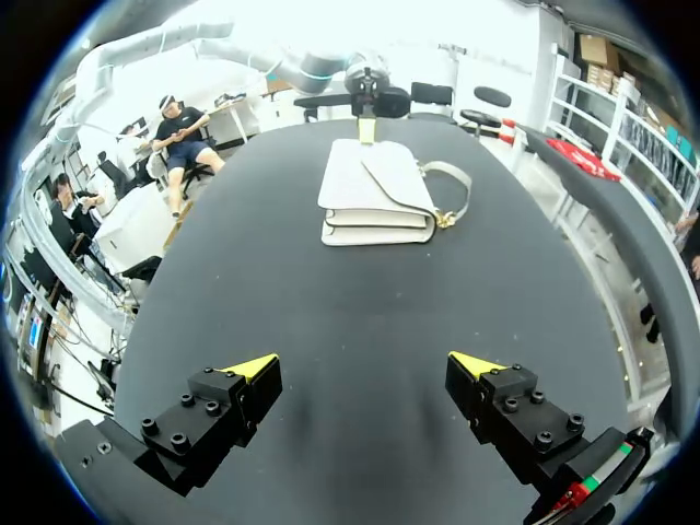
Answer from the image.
pixel 264,431 distance from viewpoint - 15 cm
pixel 416,78 distance from viewpoint - 164 cm
pixel 464,139 distance from viewpoint - 54 cm
pixel 224,263 distance from viewpoint - 27 cm
pixel 522,291 distance from viewpoint - 23 cm
